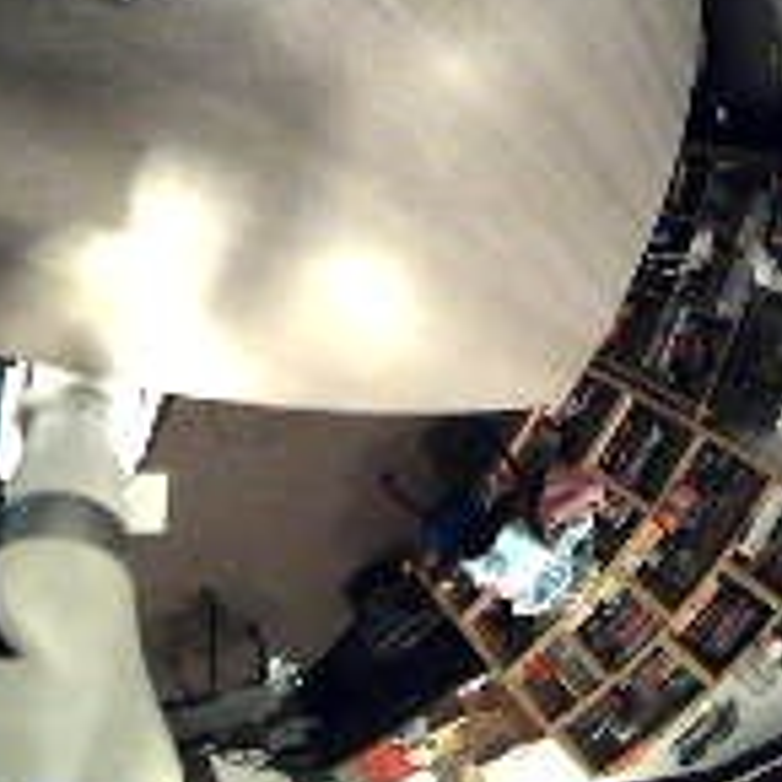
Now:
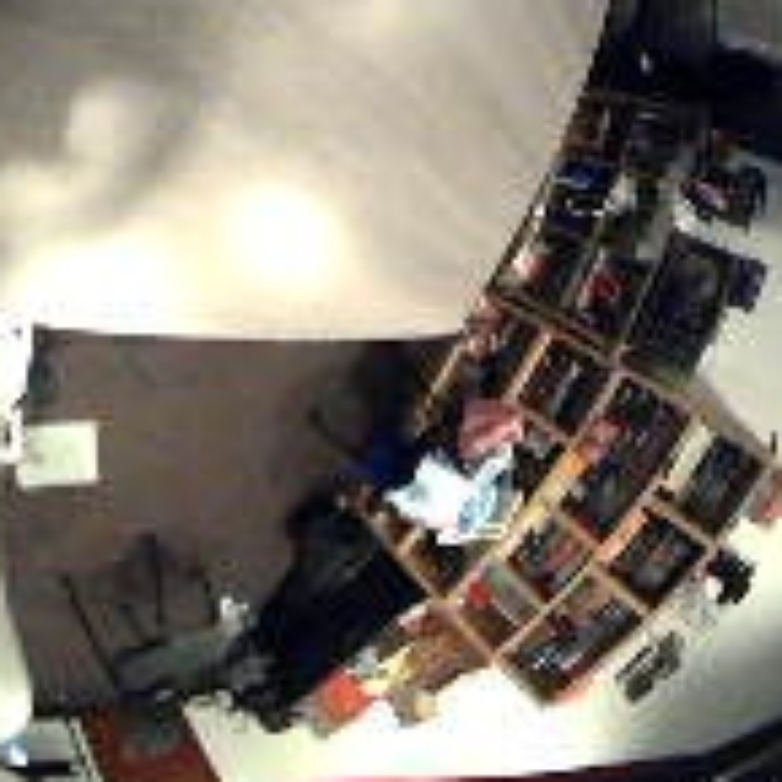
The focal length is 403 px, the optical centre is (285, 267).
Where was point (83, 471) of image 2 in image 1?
[150, 522]
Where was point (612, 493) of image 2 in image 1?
[688, 561]
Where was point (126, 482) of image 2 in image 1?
[192, 536]
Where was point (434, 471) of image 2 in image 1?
[513, 541]
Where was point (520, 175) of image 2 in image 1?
[631, 247]
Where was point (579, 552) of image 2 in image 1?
[650, 623]
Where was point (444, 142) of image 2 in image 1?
[558, 209]
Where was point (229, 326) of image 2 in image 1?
[350, 396]
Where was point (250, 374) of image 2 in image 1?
[325, 434]
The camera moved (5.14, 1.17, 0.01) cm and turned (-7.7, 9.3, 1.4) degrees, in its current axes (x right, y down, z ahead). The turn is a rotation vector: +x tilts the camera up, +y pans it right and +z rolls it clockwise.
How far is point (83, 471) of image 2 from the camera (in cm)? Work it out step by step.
Match in image 1: (150, 522)
Lens distortion: too large to triangulate
Estimated depth ≈ 123.5 cm
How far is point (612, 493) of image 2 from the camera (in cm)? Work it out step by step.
Match in image 1: (688, 561)
Lens distortion: too large to triangulate
Estimated depth ≈ 131.8 cm
